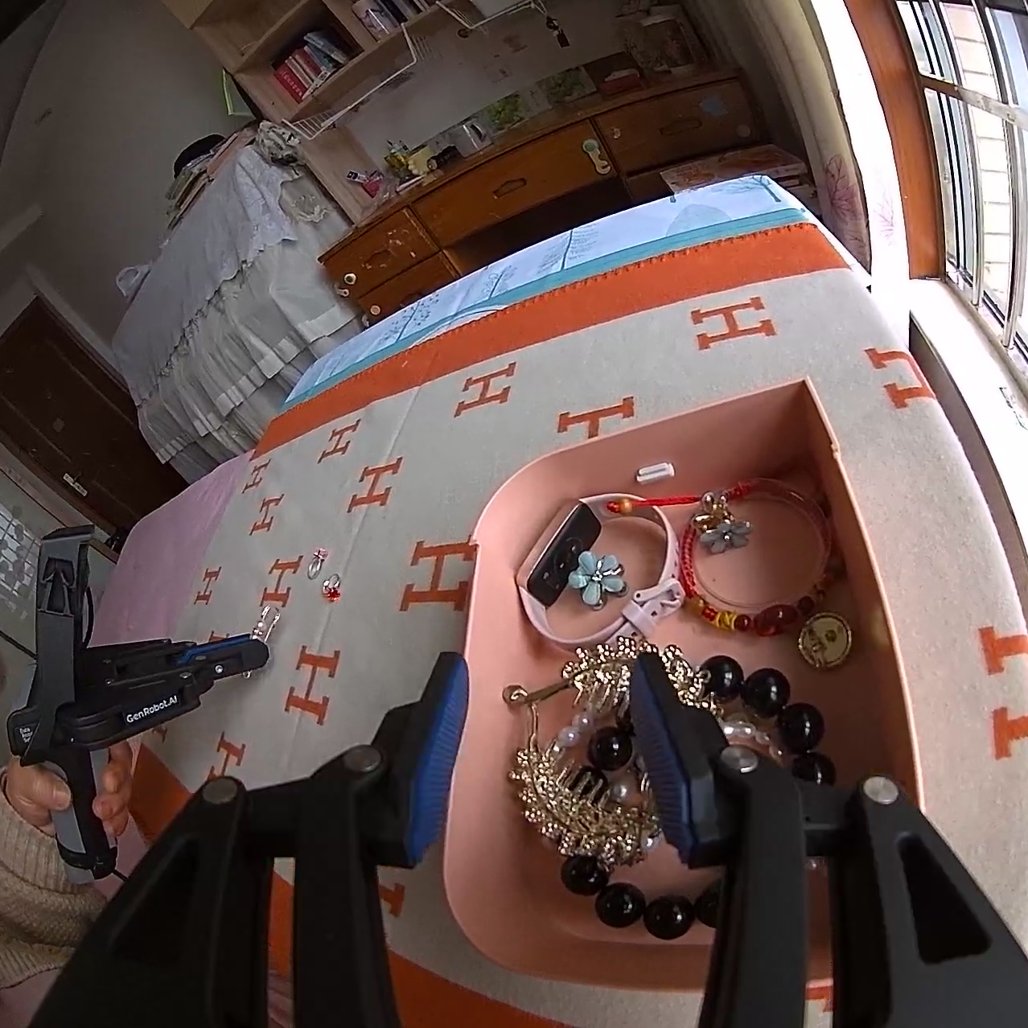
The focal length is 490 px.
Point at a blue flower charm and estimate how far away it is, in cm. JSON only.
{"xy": [597, 576], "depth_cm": 18.7}
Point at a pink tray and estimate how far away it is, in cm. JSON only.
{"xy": [512, 906], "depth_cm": 12.6}
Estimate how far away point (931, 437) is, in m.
0.16
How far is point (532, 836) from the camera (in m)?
0.15
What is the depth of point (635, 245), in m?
0.37
